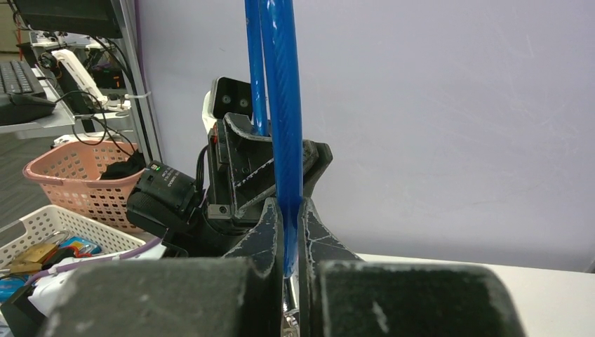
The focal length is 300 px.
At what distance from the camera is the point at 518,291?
62.0 cm

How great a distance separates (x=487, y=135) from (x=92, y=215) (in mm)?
870

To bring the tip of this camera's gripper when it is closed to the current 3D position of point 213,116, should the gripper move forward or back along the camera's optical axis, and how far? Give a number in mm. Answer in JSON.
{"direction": "forward", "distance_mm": 142}

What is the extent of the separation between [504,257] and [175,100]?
821 millimetres

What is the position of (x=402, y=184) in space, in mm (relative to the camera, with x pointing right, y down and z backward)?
(227, 33, -646)

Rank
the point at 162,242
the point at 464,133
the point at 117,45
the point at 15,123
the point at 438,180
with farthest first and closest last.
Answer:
the point at 438,180 > the point at 464,133 > the point at 117,45 > the point at 15,123 > the point at 162,242

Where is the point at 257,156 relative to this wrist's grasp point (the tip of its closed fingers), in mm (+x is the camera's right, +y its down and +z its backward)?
(-28, -27, -88)

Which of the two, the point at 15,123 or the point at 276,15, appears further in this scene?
the point at 15,123

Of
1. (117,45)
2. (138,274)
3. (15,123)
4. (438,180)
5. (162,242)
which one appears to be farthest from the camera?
(438,180)

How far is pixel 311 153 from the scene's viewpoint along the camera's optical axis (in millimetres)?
185

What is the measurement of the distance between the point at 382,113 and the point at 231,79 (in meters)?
0.36

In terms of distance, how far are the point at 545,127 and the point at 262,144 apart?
22.94 inches

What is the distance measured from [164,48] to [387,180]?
0.51 m

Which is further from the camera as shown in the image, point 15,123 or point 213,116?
point 15,123

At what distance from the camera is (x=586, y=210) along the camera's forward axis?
629mm

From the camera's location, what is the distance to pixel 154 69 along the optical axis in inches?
22.65

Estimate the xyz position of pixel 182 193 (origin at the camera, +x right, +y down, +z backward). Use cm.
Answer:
(-11.3, 2.4, -29.9)

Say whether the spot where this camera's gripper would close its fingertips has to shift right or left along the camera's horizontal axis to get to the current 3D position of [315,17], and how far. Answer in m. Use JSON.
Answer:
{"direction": "right", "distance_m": 0.034}

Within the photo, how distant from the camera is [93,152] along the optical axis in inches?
32.62

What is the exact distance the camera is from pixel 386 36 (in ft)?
1.66

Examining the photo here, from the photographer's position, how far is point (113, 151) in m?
0.81

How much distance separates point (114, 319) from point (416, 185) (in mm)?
672

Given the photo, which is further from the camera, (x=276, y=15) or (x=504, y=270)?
(x=504, y=270)

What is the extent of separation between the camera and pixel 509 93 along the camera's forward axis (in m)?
0.53

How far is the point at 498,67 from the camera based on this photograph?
51.1 centimetres

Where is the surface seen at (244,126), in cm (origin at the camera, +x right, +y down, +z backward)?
(-4.3, -3.7, -25.6)

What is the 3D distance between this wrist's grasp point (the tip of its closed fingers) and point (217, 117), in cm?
17.5
